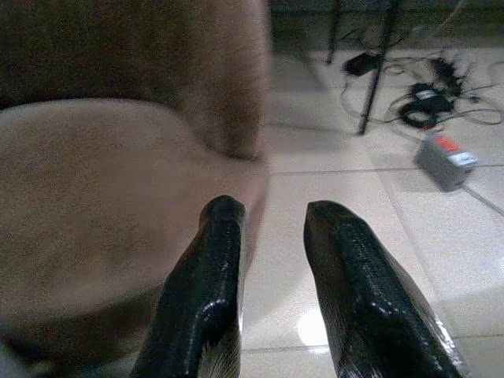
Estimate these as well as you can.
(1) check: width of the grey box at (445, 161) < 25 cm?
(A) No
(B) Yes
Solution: (B) Yes
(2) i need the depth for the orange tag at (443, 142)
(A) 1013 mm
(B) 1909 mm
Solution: (A) 1013 mm
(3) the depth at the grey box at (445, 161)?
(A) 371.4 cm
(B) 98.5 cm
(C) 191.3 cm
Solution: (B) 98.5 cm
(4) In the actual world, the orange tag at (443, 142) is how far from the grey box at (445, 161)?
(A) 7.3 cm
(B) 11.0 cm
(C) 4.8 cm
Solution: (A) 7.3 cm
